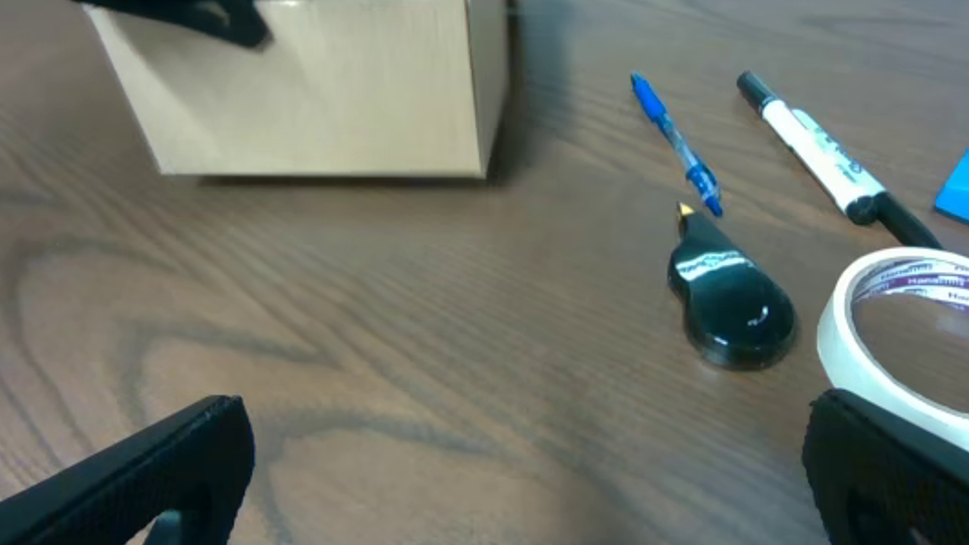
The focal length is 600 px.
**Question:** How far does the blue pen sit from the gripper fingertips (inches)?
**Answer:** 10.4 in.

**Question:** how much further forward from fingertips to the box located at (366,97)
I need it in inches.
**Answer:** 9.1 in.

**Question:** State the lateral offset of the box with respect to the gripper tips. I need it in inches.
**Answer:** Left 3.2 in.

**Question:** From the tips of the fingers, how far forward along the approach axis is the tape roll (inches)?
**Answer:** 6.3 in.

